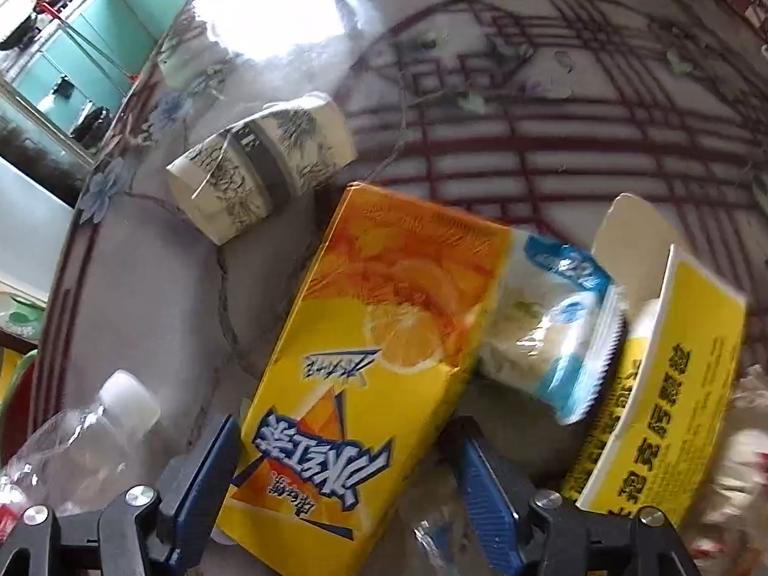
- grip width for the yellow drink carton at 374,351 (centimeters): 6
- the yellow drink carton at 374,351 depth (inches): 4
